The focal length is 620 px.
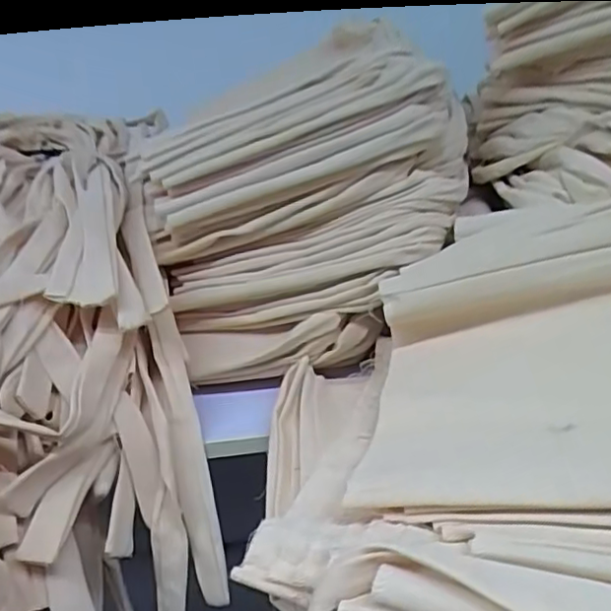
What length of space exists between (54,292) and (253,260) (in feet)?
0.652

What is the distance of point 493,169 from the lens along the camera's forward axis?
67.0cm

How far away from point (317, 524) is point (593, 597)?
163 mm

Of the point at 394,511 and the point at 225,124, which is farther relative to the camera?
the point at 225,124

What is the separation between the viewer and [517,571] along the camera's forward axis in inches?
12.20

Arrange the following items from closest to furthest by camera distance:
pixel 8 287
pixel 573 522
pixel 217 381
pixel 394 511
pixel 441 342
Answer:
1. pixel 573 522
2. pixel 394 511
3. pixel 8 287
4. pixel 441 342
5. pixel 217 381

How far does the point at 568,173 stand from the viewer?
0.593 metres

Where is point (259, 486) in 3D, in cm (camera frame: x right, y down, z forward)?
(-4.1, 16.3, 55.9)

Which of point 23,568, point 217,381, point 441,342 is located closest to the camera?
point 23,568

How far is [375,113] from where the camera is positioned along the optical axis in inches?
22.06

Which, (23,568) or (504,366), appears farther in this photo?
(504,366)

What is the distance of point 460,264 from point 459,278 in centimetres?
1.5

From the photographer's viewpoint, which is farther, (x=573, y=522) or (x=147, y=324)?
(x=147, y=324)

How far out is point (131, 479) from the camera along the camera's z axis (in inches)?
20.30

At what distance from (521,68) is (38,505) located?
0.640m

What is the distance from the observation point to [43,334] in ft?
1.696

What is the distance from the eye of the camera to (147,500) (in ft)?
1.687

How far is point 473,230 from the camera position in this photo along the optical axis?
0.569 m

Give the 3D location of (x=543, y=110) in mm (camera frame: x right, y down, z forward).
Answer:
(248, -203, 645)

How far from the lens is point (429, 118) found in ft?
1.880

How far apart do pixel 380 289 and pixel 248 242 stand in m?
0.150

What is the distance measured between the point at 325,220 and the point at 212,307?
149mm

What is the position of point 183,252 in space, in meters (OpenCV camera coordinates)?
(-0.125, -0.054, 0.635)
